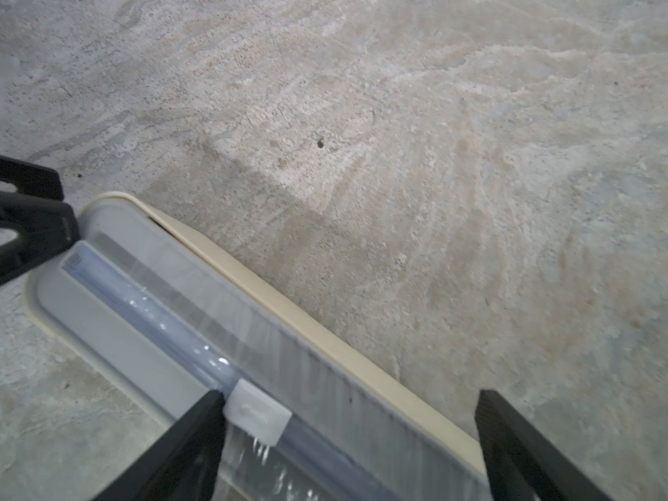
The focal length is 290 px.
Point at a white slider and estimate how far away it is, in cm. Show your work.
Pixel: (257, 413)
Opposite edges: (230, 395), (283, 431)
Span in pixels = √((283 − 230)² + (431 − 395)²) = 64 px
Actual span ≈ 2.1 cm
Depth = focal length × actual span / span in pixels = 290 × 2.1 / 64 = 9.5 cm
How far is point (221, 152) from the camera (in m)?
0.183
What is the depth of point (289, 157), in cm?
18.4
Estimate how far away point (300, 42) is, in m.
0.200
